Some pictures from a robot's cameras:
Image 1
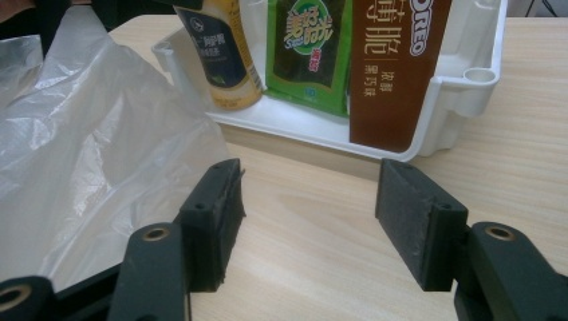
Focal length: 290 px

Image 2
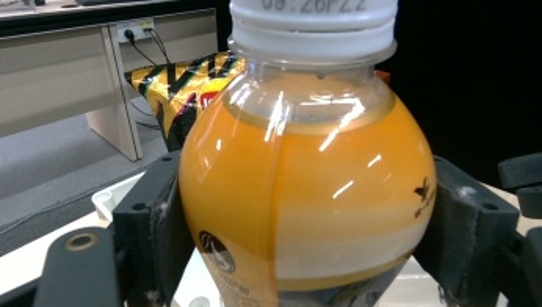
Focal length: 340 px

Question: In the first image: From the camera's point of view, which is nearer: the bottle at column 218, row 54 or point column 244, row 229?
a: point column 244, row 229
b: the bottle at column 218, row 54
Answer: a

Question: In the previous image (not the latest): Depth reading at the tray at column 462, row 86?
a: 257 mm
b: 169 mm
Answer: b

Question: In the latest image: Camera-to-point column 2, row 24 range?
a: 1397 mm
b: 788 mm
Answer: b

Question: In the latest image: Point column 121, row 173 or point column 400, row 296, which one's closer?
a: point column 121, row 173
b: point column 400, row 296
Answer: b

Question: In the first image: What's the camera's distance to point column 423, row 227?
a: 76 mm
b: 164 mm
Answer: a

